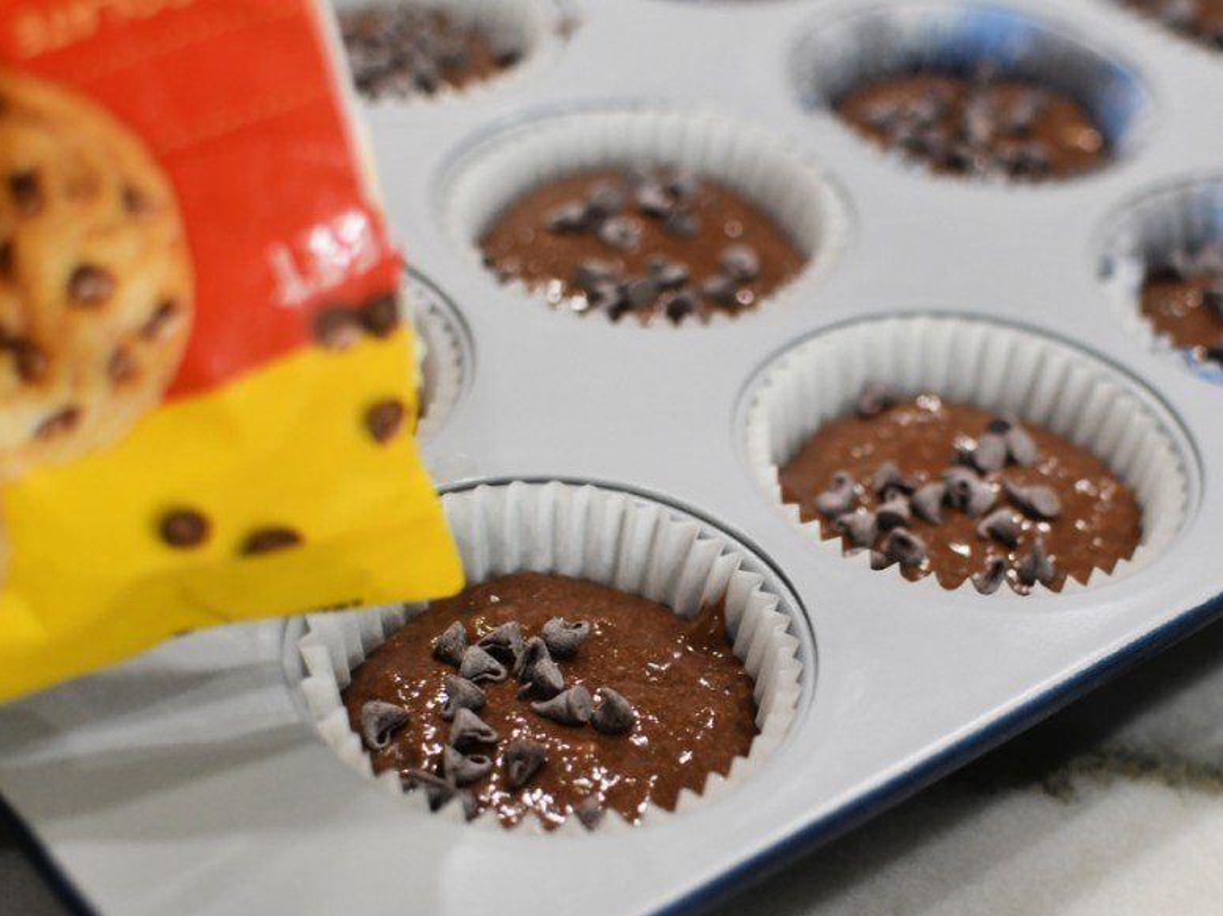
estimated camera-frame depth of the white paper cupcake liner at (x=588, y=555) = 13.7in
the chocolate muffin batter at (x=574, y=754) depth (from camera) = 12.6in
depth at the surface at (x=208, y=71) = 10.4in
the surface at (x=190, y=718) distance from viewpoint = 11.9in
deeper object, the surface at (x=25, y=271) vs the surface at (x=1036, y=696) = the surface at (x=1036, y=696)
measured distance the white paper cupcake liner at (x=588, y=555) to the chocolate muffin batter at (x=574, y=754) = 1.5in
